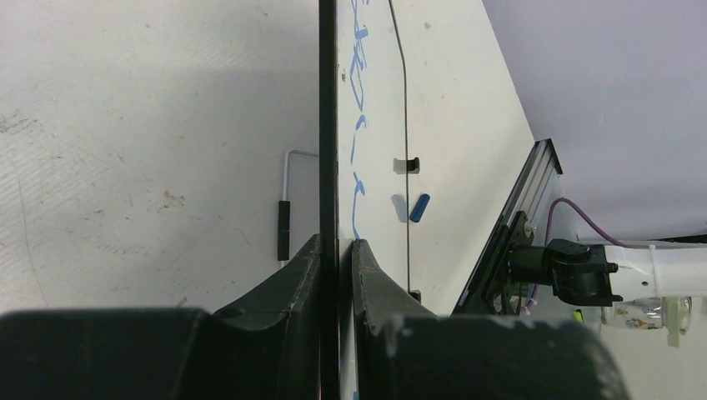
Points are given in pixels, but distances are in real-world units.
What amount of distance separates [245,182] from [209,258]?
6.9cm

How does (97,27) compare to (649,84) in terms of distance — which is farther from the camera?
(649,84)

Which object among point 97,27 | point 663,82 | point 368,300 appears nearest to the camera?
point 368,300

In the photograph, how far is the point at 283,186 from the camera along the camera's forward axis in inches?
12.84

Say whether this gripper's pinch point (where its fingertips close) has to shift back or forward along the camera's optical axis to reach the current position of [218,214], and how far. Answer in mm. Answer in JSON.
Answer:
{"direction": "forward", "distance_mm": 136}

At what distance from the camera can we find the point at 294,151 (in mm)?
336

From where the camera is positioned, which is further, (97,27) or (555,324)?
(97,27)

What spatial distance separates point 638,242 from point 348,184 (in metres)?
0.927

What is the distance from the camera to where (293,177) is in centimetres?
33.4

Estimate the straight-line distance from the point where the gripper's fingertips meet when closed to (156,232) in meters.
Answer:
0.171

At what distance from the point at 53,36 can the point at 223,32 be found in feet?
0.374

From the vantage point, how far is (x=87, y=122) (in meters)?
0.231

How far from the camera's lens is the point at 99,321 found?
34 millimetres

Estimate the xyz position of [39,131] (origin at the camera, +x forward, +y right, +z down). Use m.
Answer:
(0.215, -0.189, -0.044)

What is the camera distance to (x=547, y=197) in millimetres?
737

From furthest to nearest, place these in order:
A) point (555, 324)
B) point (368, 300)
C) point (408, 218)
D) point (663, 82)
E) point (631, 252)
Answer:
1. point (663, 82)
2. point (631, 252)
3. point (408, 218)
4. point (368, 300)
5. point (555, 324)

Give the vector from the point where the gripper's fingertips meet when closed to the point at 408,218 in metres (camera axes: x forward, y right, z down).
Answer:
(0.290, 0.074, 0.000)

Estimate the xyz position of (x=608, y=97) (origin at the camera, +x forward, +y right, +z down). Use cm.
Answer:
(63.1, 45.4, -19.0)

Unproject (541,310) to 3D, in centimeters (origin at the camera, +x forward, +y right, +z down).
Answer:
(68.6, 36.4, 20.3)

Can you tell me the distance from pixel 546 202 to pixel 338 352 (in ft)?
2.424

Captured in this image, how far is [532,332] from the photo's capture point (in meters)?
0.033

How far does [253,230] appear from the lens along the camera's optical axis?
0.305m

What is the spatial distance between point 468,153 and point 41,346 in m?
0.553

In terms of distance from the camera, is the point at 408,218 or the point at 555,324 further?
the point at 408,218

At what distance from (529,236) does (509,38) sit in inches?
14.16

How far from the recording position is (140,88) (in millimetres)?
252

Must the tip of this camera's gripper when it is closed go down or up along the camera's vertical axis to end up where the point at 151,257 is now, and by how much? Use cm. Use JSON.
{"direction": "down", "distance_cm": 2.1}
